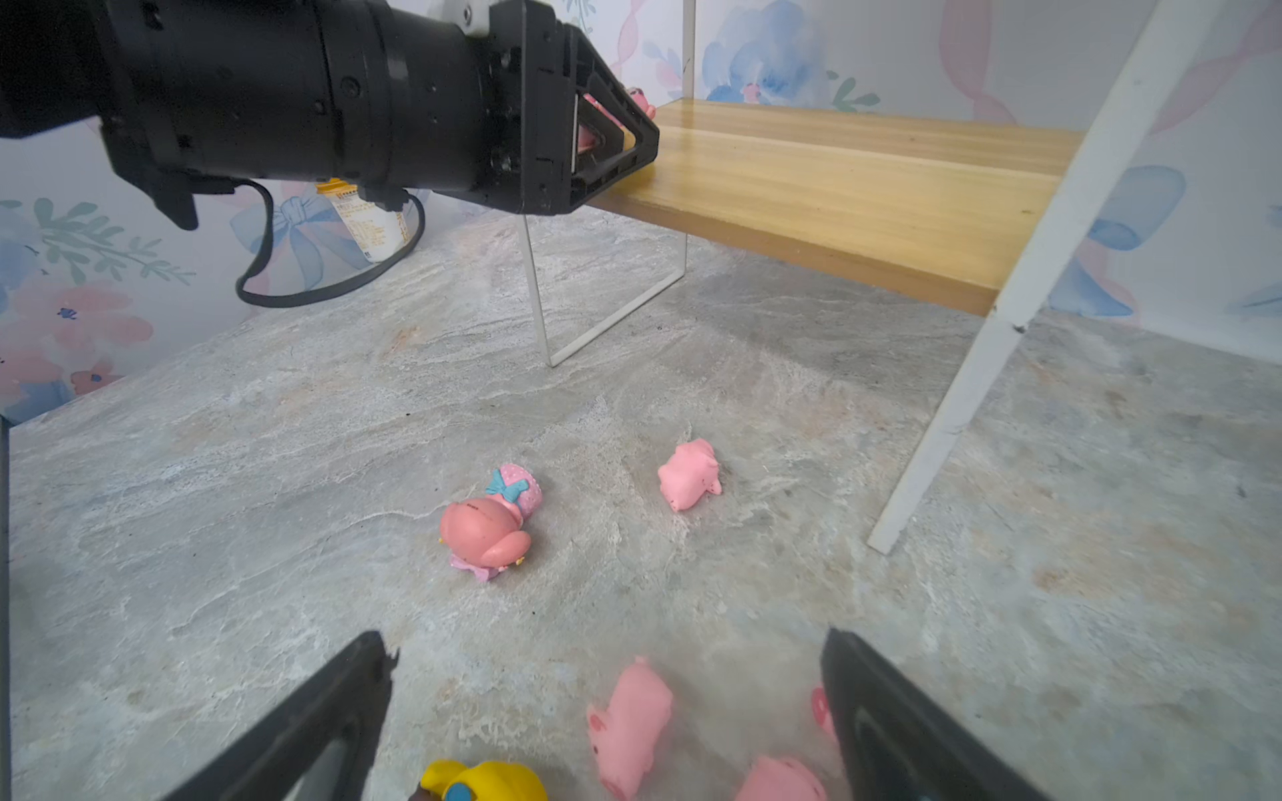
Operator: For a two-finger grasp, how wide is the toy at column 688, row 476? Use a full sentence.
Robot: Width-wise, the toy at column 688, row 476 comes in at 0.039 m.
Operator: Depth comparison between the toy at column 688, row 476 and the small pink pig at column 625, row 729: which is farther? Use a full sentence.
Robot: Between the toy at column 688, row 476 and the small pink pig at column 625, row 729, the greater distance from the camera belongs to the toy.
